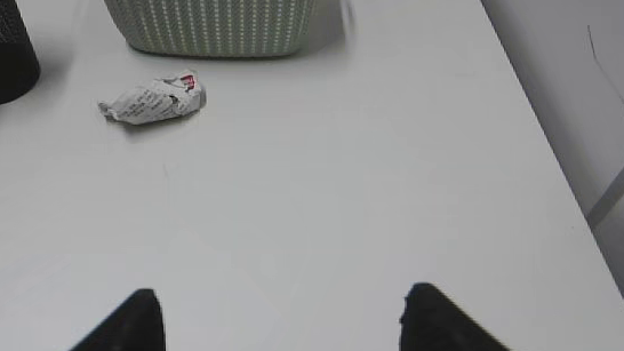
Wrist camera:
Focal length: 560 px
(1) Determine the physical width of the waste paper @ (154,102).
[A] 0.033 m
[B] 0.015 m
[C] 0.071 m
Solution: A
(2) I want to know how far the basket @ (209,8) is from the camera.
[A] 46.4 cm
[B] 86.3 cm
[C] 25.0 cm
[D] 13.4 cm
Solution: A
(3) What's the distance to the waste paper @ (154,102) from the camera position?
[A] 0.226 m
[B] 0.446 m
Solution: B
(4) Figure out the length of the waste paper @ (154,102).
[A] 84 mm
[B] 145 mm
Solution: A
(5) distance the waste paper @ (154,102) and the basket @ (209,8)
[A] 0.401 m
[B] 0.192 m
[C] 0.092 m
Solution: C
